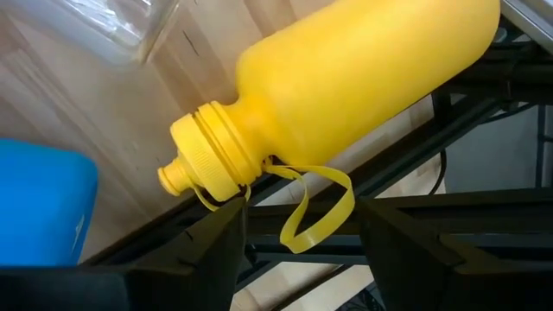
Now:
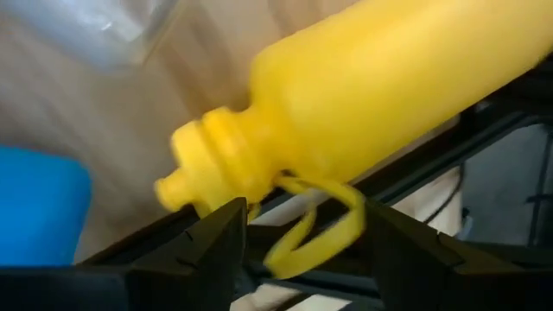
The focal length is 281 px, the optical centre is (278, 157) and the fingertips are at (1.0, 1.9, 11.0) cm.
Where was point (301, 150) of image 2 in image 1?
[286, 137]
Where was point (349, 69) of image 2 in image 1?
[324, 63]
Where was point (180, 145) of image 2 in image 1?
[177, 136]
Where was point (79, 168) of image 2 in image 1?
[84, 161]
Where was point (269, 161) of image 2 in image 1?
[258, 147]
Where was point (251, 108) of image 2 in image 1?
[239, 101]
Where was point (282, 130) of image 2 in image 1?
[268, 119]
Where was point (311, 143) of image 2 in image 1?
[295, 130]
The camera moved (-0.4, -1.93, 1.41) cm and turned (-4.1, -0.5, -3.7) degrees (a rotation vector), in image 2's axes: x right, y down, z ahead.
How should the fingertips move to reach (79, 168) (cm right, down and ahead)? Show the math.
Same point in image 1: (84, 161)
Lens distortion: small
Corrected for the turn = (84, 161) rotated by (4.1, 0.5, 3.7) degrees = (88, 128)
Parallax in y = 128 − 168 = -40 px
Pixels from centre = 128 − 157 = -29 px
Depth = (focal length × move down − pixels from centre × move ahead) ÷ parallax = (281 × (-1.93) − (-29) × 1.41) ÷ (-40) = (-542.33 − (-40.89)) ÷ (-40) = -501.44 ÷ (-40) = 12.5 cm
Right of the camera = (x − centre x) × depth ÷ focal length = (79 − 278) × 12.5 ÷ 281 = -8.9 cm
Down from the camera = (y − centre y) × depth ÷ focal length = (168 − 157) × 12.5 ÷ 281 = 0.5 cm
Offset = (right, down, depth) − fingertips = (-8.9, 0.5, 12.5) − (1.0, 1.9, 11.0) = (-9.9, -1.4, 1.5) cm
Between the fingers? no
